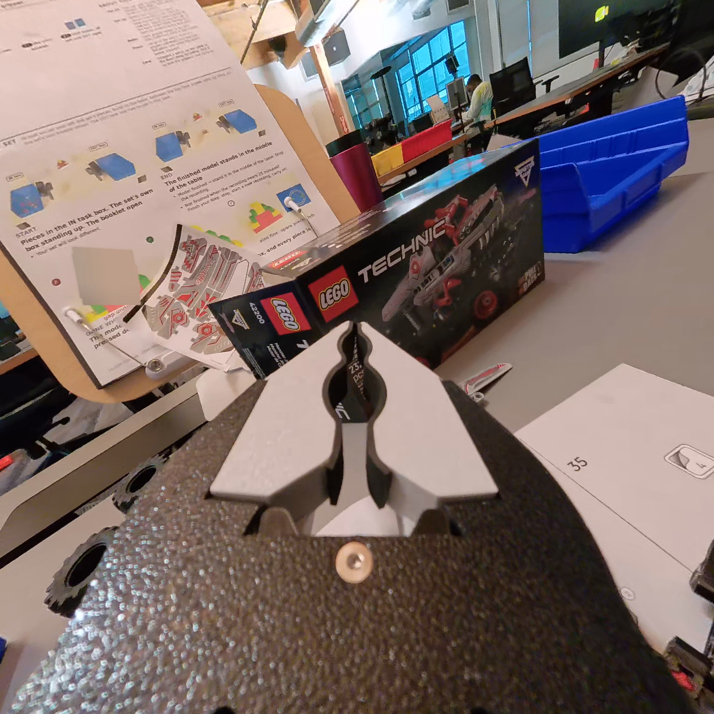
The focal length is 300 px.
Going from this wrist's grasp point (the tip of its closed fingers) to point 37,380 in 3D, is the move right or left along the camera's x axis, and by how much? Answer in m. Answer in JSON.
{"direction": "left", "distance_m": 1.588}

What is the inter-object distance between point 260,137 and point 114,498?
0.390 meters

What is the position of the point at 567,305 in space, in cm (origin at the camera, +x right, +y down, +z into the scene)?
(20.4, -5.0, 29.0)

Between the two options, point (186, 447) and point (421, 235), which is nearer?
point (186, 447)

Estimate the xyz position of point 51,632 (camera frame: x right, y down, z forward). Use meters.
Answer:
(-0.220, 0.199, 0.216)

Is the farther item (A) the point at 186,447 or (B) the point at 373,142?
(B) the point at 373,142

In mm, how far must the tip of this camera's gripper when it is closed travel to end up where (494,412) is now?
137

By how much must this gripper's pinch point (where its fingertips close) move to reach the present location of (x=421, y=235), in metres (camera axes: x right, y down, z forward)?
(0.050, -0.080, 0.080)

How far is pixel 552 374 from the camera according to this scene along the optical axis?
232 millimetres

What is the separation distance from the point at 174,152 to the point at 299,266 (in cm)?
22.1

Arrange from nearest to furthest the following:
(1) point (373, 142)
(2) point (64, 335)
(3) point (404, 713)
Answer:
(3) point (404, 713), (2) point (64, 335), (1) point (373, 142)

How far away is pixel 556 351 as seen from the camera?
24.8 cm

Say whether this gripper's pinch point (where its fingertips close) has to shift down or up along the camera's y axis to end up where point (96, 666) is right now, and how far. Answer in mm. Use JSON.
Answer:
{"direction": "down", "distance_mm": 55}

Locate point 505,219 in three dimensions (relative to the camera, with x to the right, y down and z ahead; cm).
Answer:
(13.6, -12.6, 27.5)

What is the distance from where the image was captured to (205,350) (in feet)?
0.902

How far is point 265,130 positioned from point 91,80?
0.165m

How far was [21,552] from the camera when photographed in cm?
31.4

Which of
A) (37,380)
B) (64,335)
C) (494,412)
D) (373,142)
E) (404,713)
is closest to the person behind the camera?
(404,713)

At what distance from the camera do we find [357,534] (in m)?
0.162

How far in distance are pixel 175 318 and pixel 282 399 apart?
0.818ft

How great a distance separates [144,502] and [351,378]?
181 mm

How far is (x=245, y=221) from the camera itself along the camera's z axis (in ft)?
1.035

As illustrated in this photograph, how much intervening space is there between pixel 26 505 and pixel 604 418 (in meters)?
0.609

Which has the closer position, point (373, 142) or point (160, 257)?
point (160, 257)

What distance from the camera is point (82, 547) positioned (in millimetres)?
237

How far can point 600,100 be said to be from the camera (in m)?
2.643

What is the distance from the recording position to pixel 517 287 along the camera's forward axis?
31.6 cm
